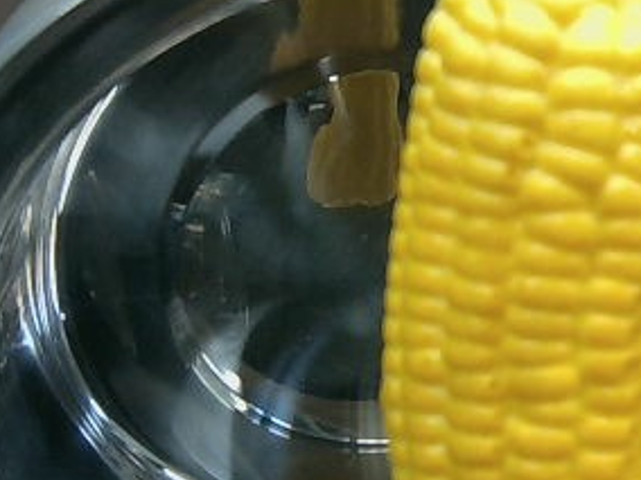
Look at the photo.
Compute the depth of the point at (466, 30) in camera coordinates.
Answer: 13.1 centimetres
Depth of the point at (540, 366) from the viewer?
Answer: 13.3 centimetres
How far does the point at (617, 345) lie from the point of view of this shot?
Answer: 13.1 centimetres
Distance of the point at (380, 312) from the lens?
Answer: 33.5 centimetres
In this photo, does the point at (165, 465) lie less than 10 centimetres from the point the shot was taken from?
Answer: nope
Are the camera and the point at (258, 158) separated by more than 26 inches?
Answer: nope
